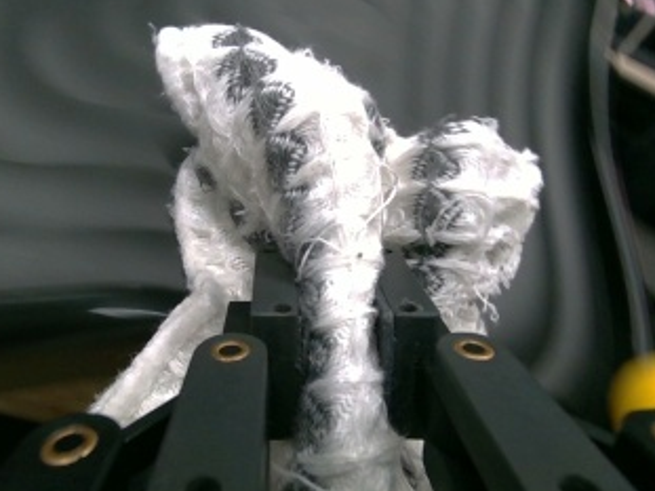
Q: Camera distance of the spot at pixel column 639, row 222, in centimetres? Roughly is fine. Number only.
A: 155
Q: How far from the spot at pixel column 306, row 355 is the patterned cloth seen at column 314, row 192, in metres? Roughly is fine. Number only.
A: 0.03
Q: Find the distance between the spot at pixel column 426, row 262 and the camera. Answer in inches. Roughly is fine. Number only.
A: 4
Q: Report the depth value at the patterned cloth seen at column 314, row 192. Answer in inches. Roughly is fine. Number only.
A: 3
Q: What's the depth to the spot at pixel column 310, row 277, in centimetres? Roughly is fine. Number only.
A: 8
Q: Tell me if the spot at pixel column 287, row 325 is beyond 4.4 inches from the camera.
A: nope
